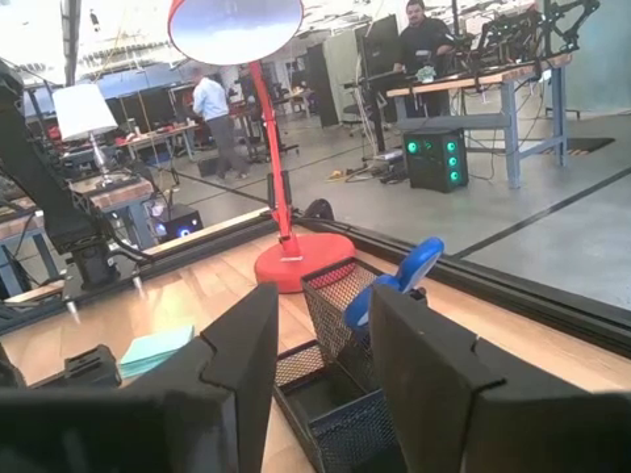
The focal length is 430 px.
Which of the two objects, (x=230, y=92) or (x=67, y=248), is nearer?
(x=67, y=248)

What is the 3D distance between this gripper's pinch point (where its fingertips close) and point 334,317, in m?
0.227

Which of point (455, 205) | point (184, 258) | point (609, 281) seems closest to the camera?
point (184, 258)

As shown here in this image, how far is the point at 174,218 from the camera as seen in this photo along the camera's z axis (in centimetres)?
254.1

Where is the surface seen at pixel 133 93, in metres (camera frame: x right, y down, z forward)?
(-1.843, -1.442, 4.195)

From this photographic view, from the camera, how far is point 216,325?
0.078m

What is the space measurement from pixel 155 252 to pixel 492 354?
78.2 centimetres

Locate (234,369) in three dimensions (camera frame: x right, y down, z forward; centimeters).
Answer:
(-1.2, 2.0, 6.2)

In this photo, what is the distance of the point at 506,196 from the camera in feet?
10.067

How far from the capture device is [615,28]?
3869mm

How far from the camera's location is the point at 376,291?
103 mm

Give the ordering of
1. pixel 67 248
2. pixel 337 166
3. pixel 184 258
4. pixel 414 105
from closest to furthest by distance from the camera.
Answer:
pixel 67 248 < pixel 184 258 < pixel 414 105 < pixel 337 166

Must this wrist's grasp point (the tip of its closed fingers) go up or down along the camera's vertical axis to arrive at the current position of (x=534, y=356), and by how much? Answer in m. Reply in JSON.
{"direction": "down", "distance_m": 0.080}

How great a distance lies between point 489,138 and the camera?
378.9 centimetres

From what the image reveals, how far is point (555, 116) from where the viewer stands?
11.187ft

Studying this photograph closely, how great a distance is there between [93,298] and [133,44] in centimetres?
413.8

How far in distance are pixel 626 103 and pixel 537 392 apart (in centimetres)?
506.3

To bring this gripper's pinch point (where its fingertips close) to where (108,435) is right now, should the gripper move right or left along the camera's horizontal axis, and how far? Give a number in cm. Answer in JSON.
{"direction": "left", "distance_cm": 2.1}

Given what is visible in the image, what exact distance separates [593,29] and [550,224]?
2486mm

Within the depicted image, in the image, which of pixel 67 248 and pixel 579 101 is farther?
pixel 579 101

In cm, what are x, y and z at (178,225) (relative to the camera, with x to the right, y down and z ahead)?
(-83.1, -6.7, 253.2)

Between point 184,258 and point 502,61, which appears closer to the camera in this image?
point 184,258

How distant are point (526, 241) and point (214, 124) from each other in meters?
3.250

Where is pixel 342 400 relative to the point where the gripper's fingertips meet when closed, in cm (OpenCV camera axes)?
(1.8, 11.7, 24.5)

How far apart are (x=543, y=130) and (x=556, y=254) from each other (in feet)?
6.387

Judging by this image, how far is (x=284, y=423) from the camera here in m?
0.347

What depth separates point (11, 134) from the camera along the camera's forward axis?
1.531ft
